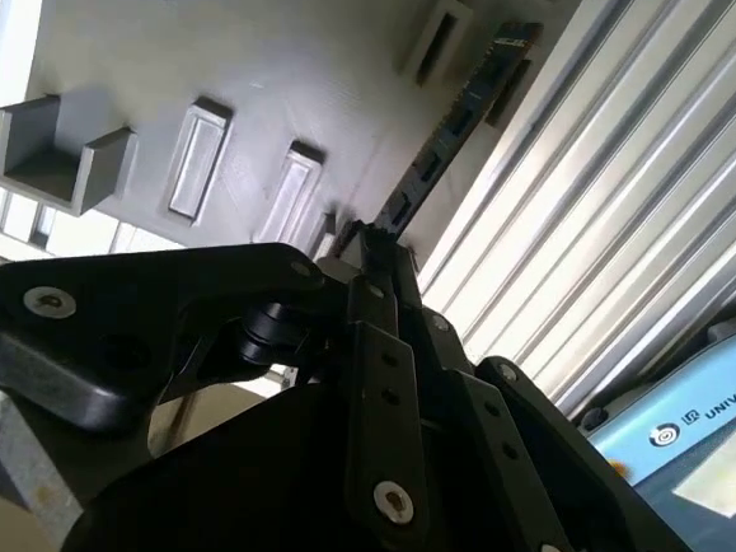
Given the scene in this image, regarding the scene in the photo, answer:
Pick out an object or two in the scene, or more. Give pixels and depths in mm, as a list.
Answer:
- ram [456, 120]: 160 mm

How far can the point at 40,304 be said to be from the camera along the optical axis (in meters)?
0.069

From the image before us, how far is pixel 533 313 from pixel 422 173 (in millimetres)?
165

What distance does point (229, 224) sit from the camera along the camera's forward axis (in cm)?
25.4

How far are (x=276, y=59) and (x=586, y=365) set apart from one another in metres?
0.251

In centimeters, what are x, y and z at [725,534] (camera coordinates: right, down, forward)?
(24.5, 17.8, 34.4)

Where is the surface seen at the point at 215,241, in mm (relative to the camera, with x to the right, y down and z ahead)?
(-78, -18, 257)

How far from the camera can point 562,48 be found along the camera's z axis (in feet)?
0.758

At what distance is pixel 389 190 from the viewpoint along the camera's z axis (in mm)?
250

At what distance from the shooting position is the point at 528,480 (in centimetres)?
7.6

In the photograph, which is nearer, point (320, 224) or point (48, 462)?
point (48, 462)

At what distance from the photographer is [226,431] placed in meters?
0.072

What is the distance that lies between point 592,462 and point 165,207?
0.217m

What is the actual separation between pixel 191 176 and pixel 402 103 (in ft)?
0.344

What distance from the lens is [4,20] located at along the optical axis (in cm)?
21.7

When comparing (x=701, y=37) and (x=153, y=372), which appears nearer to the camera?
(x=153, y=372)

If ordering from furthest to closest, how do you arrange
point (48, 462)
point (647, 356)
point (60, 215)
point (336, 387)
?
point (647, 356) > point (60, 215) > point (336, 387) > point (48, 462)

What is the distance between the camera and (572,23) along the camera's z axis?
0.226 m
